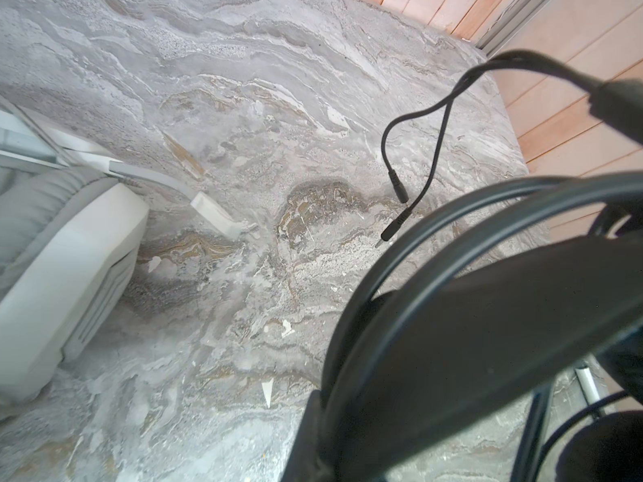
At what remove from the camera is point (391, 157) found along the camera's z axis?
14.38 inches

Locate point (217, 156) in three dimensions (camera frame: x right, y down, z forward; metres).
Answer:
(-0.098, -0.075, 0.266)

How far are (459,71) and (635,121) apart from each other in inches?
21.81

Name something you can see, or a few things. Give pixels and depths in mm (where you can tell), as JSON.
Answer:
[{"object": "black headband", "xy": [497, 334]}, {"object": "white ear cup", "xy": [34, 292], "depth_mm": 111}]

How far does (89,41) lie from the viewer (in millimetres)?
248

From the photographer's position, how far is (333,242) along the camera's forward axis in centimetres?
29.1

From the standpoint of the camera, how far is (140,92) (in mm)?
253

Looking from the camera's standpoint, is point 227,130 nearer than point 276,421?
No

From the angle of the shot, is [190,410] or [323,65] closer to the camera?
[190,410]

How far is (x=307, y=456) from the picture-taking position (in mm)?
67

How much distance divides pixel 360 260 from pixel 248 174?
0.468ft

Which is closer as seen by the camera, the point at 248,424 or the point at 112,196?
the point at 112,196

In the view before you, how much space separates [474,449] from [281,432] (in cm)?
22.4

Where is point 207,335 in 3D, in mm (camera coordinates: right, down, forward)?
(-90, 70, 219)

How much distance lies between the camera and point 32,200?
0.116 m

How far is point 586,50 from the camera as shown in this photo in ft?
1.553

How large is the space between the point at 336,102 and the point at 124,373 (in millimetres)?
336

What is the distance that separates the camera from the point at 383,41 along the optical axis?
434mm
